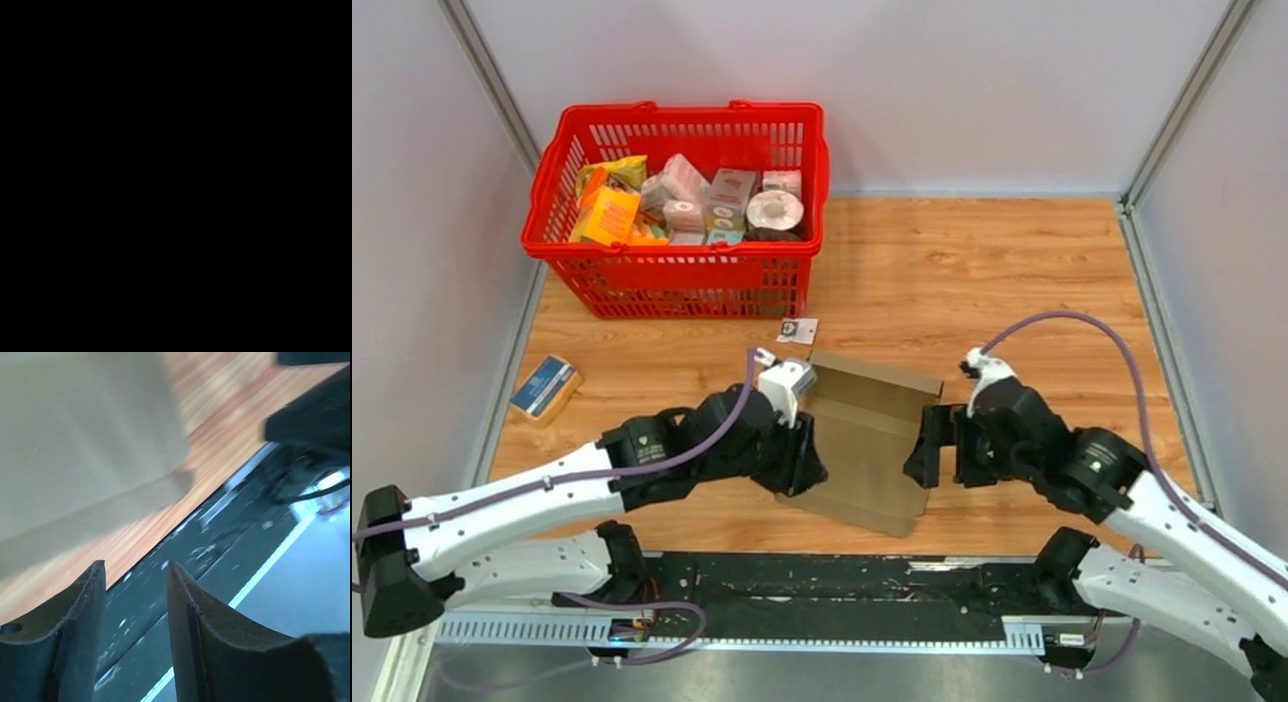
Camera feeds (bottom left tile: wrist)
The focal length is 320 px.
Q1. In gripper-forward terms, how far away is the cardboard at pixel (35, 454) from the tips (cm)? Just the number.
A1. 13.9

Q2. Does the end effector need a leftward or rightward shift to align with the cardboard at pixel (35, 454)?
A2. left

